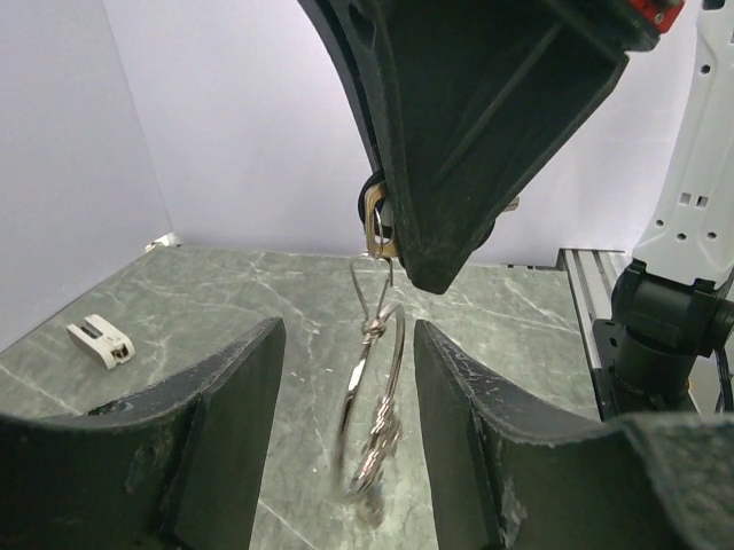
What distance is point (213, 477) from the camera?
8.6 cm

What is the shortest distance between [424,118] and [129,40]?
0.788 m

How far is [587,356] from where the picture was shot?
1.642 ft

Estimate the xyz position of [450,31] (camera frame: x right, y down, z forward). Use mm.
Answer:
(18, -54, 98)

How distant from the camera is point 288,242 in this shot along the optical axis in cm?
82.5

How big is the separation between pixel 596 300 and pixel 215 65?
652mm

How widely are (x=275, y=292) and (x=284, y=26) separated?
0.380 meters

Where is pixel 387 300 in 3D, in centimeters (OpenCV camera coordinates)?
(2.9, 3.1, 62.0)

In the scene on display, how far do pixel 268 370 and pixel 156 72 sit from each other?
757 mm

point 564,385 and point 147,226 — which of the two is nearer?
point 564,385

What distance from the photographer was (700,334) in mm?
349

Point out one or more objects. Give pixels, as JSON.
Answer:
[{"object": "keyring", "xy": [373, 395]}]

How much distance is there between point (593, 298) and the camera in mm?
585

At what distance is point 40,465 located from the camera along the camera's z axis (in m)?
0.044

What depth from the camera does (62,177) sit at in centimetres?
65.4

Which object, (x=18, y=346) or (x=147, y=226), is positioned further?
(x=147, y=226)

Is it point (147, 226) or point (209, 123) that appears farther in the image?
point (147, 226)

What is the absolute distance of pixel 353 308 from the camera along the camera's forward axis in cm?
60.9
